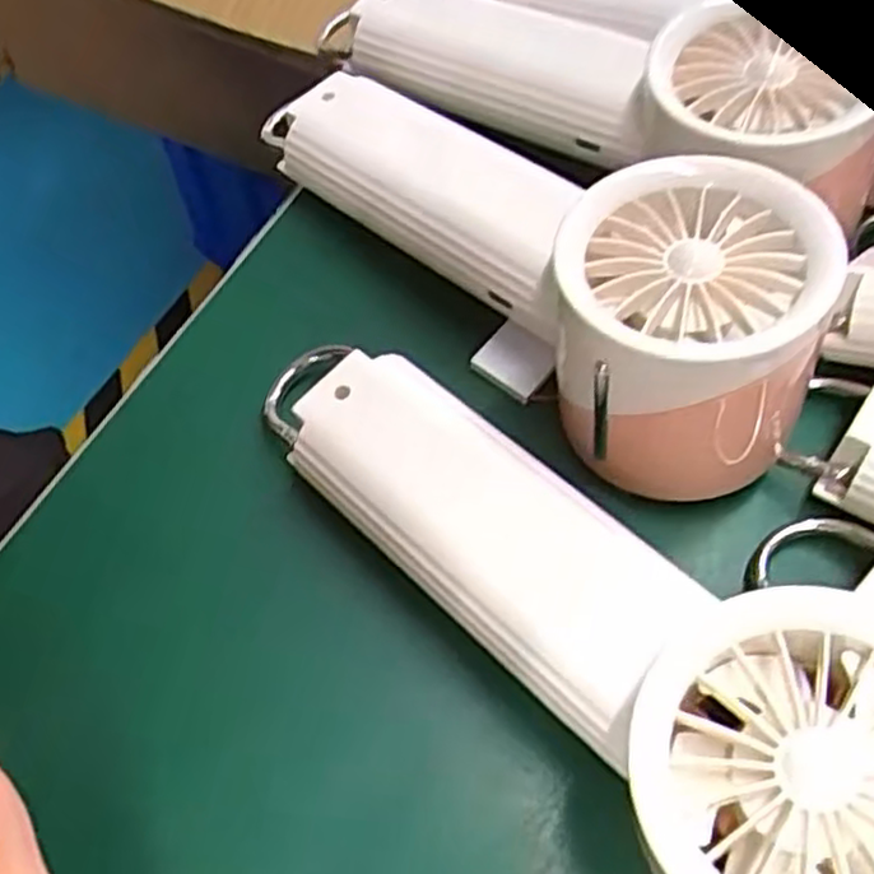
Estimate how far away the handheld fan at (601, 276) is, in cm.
25.3
